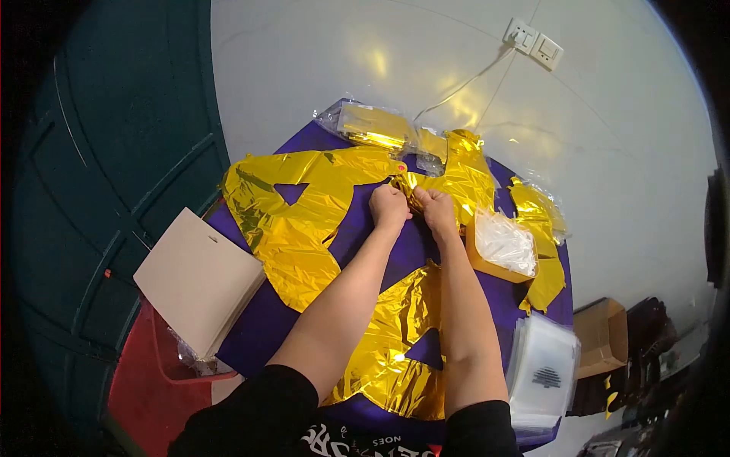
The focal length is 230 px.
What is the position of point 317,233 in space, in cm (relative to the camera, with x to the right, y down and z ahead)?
(-9.2, 1.1, 41.0)

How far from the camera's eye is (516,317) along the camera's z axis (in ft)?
1.341

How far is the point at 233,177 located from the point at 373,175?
0.317 meters

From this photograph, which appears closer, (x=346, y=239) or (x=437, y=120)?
(x=346, y=239)

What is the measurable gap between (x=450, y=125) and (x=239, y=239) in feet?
2.265

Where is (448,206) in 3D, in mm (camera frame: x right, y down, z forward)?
(153, -41, 429)

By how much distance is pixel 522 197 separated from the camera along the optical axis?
0.610m

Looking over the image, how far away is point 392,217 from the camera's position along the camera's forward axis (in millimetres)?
391

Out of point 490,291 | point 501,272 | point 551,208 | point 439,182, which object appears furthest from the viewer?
point 551,208

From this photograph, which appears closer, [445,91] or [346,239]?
[346,239]

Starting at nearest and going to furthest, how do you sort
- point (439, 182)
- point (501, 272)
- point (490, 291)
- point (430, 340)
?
point (430, 340)
point (501, 272)
point (490, 291)
point (439, 182)

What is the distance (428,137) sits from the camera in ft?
2.085

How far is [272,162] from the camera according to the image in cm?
48.7

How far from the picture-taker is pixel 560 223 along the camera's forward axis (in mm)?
573

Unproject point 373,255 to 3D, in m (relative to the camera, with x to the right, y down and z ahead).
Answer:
(0.008, 0.043, 0.353)

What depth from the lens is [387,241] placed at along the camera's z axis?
0.375 meters

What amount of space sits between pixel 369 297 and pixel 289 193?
266 millimetres

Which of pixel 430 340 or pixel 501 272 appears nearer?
pixel 430 340

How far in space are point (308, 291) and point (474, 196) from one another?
1.476 feet

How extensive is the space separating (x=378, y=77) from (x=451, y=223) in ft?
1.862

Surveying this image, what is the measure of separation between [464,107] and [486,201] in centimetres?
30.9

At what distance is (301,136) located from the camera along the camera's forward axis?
563 mm

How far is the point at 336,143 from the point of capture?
568 mm
